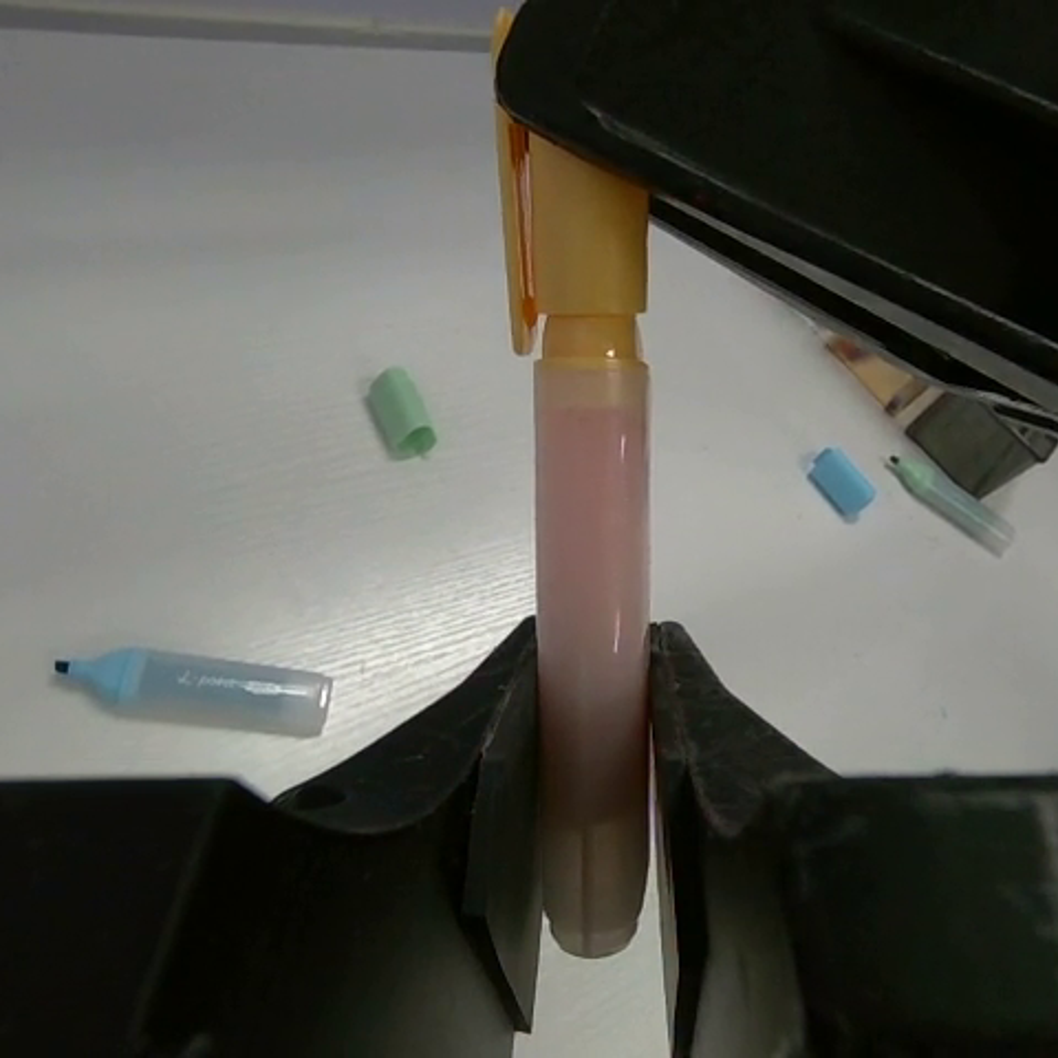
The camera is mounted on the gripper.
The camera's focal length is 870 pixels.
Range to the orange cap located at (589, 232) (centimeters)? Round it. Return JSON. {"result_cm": 10}
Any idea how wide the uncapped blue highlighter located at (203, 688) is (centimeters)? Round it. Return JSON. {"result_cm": 3}
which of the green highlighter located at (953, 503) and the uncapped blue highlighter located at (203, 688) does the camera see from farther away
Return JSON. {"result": "green highlighter"}
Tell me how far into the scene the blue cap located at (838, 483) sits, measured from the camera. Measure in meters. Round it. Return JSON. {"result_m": 0.54}
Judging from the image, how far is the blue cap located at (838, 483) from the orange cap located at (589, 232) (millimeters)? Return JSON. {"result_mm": 465}
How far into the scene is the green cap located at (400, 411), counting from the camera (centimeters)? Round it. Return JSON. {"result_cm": 43}
